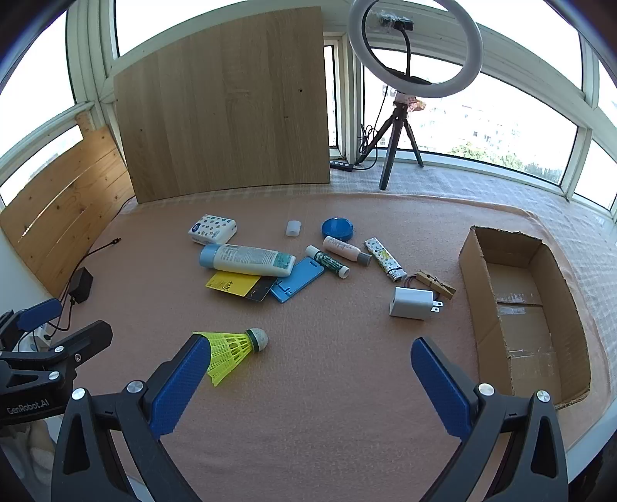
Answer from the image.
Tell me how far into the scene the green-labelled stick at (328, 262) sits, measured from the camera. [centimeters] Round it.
Maybe 32 cm.

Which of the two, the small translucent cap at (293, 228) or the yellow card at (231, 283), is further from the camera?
The small translucent cap, by depth.

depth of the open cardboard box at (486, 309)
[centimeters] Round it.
21 cm, roughly.

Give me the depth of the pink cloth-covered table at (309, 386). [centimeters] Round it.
About 23 cm.

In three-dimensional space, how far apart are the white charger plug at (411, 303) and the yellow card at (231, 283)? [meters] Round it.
Around 0.23 m, point to point.

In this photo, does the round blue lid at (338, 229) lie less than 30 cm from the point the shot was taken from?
No

